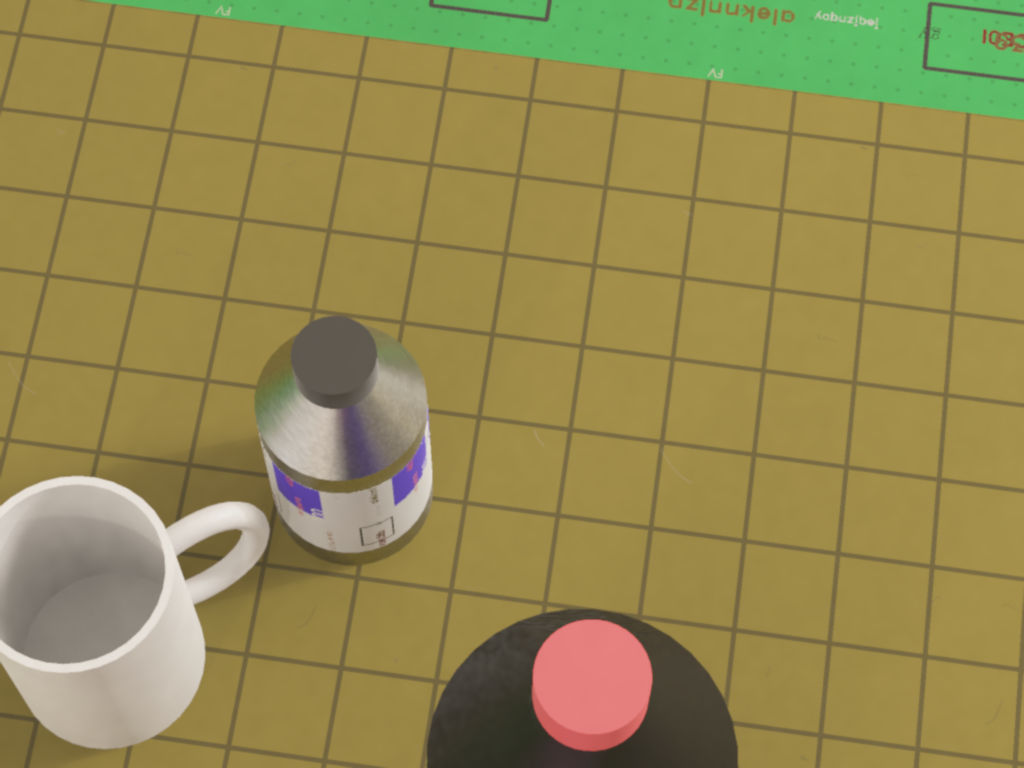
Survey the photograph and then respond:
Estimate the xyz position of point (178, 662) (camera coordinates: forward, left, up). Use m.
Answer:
(0.896, 0.122, -0.102)

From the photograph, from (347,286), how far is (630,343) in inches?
4.66

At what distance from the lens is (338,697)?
0.939 meters

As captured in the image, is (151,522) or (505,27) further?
(505,27)

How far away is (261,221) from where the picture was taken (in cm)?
102.0

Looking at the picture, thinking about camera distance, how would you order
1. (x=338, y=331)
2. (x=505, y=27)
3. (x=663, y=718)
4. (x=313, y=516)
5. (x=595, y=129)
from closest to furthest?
(x=663, y=718), (x=338, y=331), (x=313, y=516), (x=595, y=129), (x=505, y=27)

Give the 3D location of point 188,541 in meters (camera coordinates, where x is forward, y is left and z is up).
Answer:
(0.874, 0.115, -0.056)

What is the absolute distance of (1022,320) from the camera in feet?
3.294

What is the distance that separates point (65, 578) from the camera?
3.098 feet

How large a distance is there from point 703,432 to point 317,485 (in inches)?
7.02

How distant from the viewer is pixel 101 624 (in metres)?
0.945

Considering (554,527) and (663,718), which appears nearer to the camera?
(663,718)

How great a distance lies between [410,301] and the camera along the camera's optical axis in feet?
3.299

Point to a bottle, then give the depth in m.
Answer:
(346,441), 0.868 m

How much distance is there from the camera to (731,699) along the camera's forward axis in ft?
3.081

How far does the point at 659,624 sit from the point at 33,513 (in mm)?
244

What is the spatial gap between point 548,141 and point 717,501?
17.5 cm

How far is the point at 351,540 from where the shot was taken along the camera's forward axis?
0.934m
